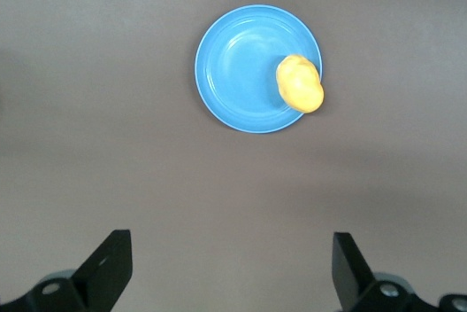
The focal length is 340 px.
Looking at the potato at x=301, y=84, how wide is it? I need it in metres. 0.066
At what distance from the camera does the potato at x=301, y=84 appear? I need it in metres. 0.503
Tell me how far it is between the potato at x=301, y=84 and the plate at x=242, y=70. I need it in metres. 0.105
